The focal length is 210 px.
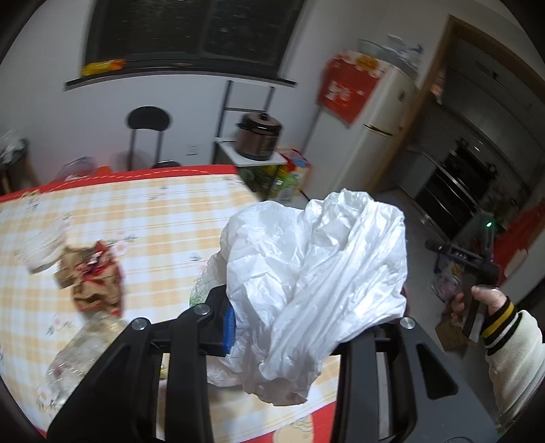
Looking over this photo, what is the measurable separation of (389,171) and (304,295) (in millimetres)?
2140

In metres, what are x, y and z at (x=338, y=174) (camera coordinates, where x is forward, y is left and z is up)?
(1.545, -0.501, 0.337)

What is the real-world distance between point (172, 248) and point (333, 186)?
1.444m

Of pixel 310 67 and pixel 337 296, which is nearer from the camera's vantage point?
pixel 337 296

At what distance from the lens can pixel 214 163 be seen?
156.2 centimetres

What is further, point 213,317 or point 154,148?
point 154,148

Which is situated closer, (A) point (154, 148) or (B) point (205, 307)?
(B) point (205, 307)

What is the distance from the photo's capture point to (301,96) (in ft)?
4.916

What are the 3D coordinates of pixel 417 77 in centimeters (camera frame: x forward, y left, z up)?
(108.7, -115.7, 112.8)

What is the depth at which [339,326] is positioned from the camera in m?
0.061

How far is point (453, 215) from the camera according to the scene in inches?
85.08

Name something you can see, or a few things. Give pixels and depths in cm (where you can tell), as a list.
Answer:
- checked table [163, 218]: 40.9 cm
- white foam net [44, 245]
- rice cooker [258, 136]: 114.4 cm
- black chair [149, 118]: 76.0 cm
- fridge [368, 136]: 128.5 cm
- clear crumpled bag [81, 351]

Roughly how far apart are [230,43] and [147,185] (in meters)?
1.229

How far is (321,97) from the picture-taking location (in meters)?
1.484

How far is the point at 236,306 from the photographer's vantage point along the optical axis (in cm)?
7.8

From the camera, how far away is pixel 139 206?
408 mm

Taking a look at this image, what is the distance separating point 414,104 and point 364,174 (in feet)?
2.636

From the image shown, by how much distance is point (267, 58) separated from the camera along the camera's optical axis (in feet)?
4.077
